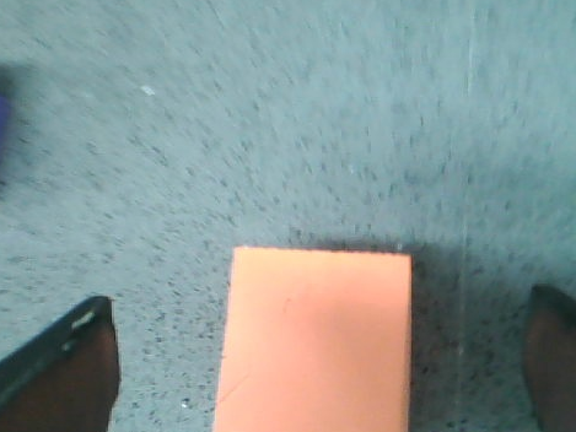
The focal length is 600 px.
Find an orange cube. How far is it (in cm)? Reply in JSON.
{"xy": [315, 381], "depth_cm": 18.7}
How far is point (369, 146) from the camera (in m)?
0.274
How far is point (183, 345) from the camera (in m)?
0.255
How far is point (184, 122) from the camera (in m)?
0.290
